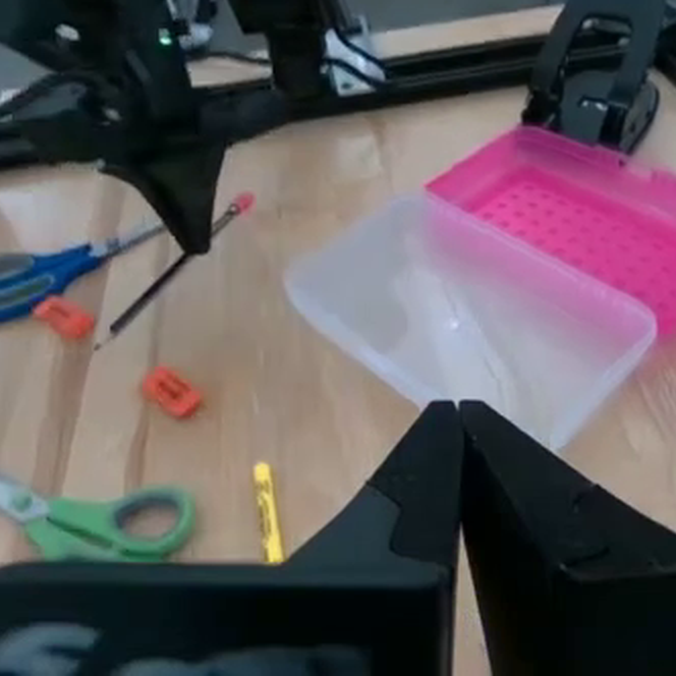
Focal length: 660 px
**Compared with the yellow marker at column 271, row 536, which side edge of the frame is the green-handled scissors at column 72, row 526 closer to, right or left?**
Left

**To slide the yellow marker at column 271, row 536 toward the green-handled scissors at column 72, row 526, which way do I push it, left or right, from the camera's view?**
Left

